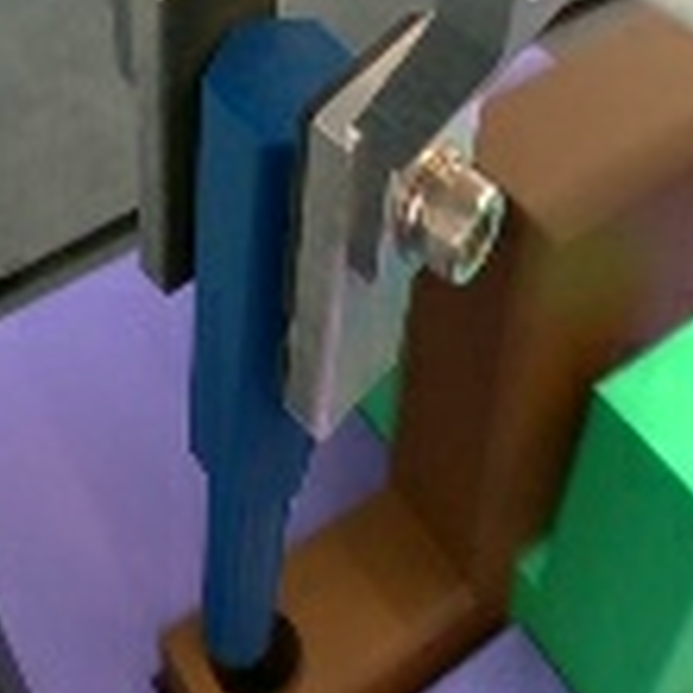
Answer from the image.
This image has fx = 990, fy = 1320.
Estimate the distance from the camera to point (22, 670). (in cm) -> 20.1cm
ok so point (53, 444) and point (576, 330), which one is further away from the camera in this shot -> Point (53, 444)
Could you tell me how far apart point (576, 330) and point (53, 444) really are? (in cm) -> 12.8cm
